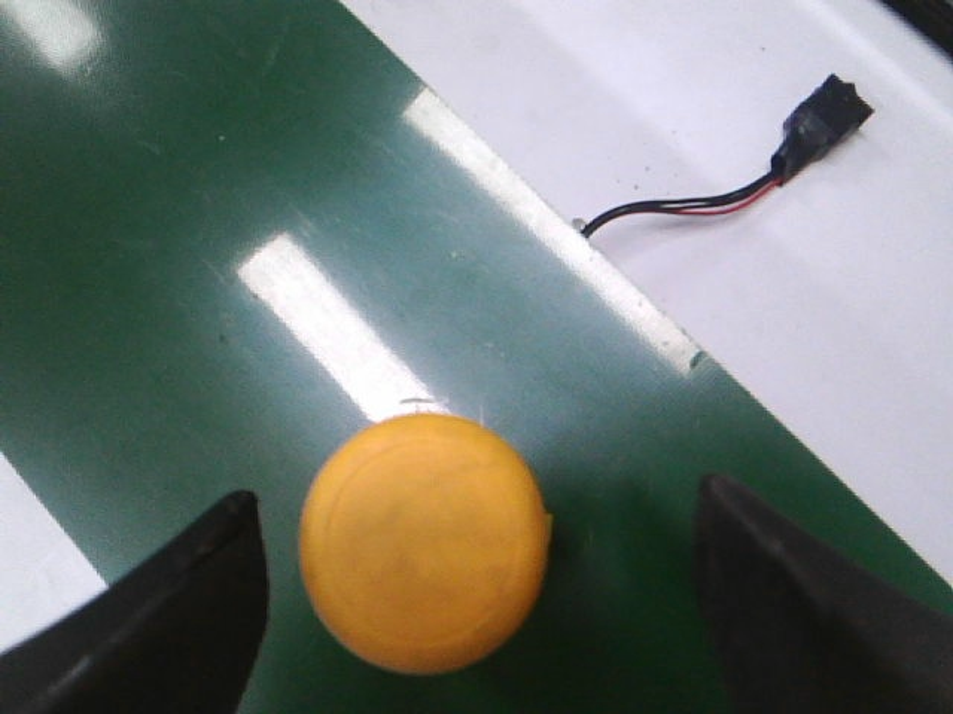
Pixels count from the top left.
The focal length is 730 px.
need width of the yellow button
A rough figure will do.
about 0.04 m
i need the depth for the yellow button
A rough figure will do.
about 0.11 m
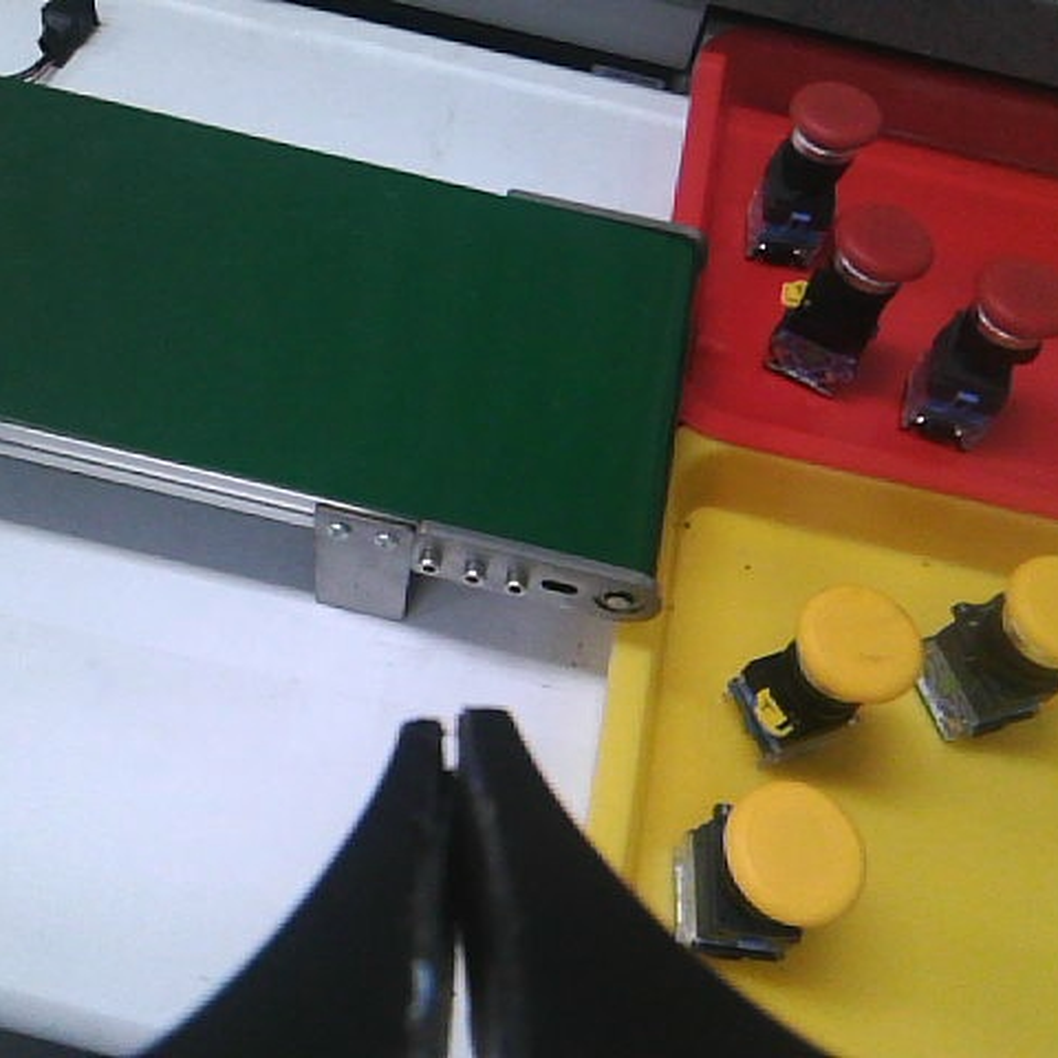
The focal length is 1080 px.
i need the depth for the red tray at (1006, 166)
A rough figure will do.
about 0.56 m
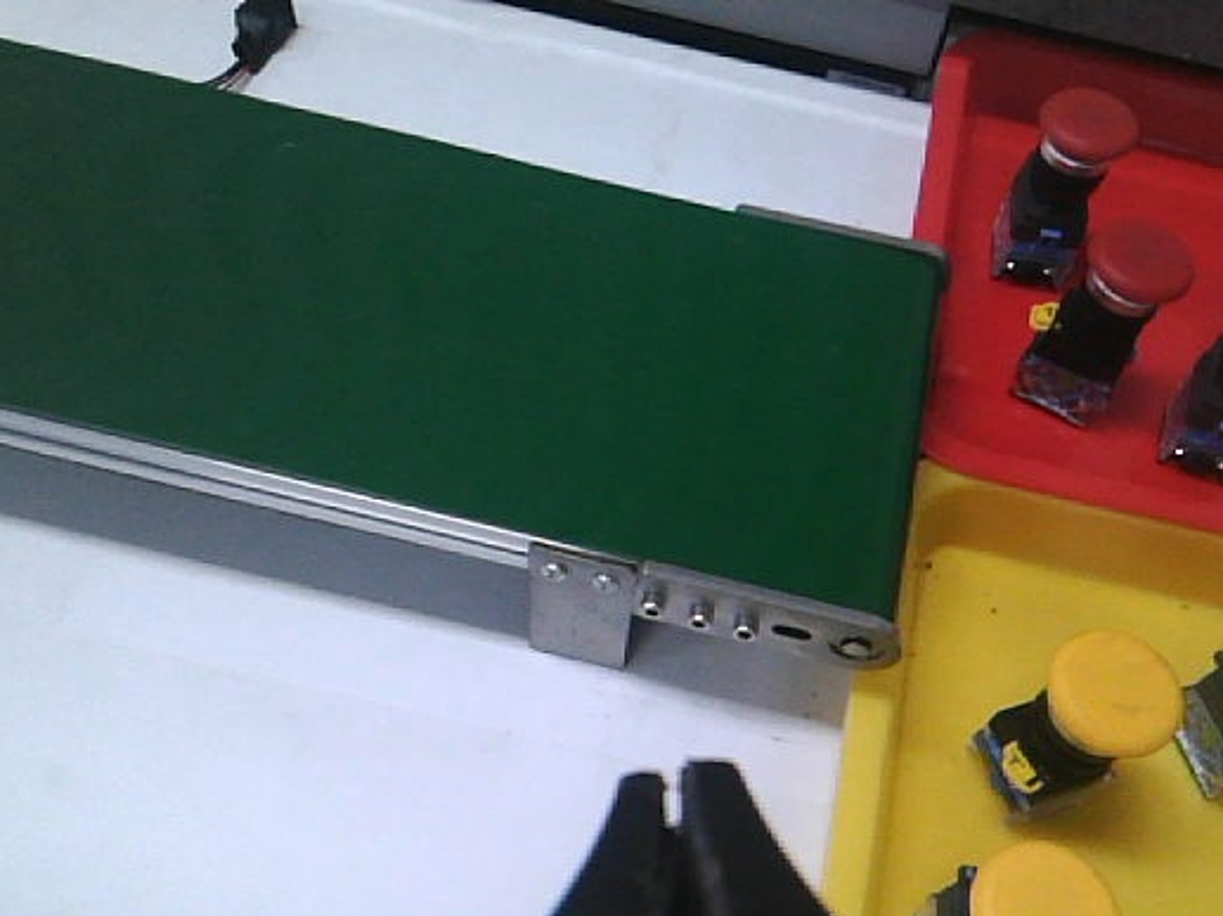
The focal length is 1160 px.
i need the depth for the red button at (1084, 119)
A rough figure will do.
about 0.45 m
